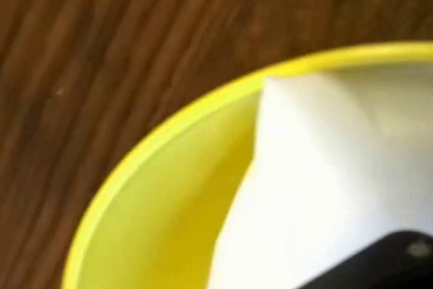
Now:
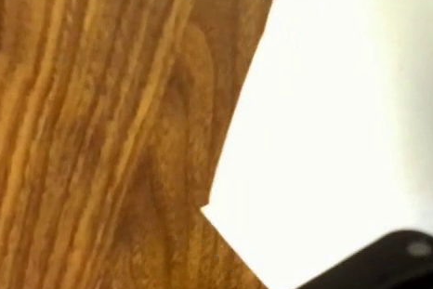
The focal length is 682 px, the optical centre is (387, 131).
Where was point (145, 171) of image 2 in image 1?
out of view
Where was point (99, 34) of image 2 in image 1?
out of view
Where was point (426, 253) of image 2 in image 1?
on the gripper
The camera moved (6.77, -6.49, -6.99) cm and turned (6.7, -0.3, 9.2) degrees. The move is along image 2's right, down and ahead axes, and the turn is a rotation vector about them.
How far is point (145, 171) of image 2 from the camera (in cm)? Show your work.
In image 1: out of view, so can't triangulate
Estimated depth ≈ 24.9 cm
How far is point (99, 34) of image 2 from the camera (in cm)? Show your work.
In image 1: out of view, so can't triangulate
Estimated depth ≈ 23.1 cm
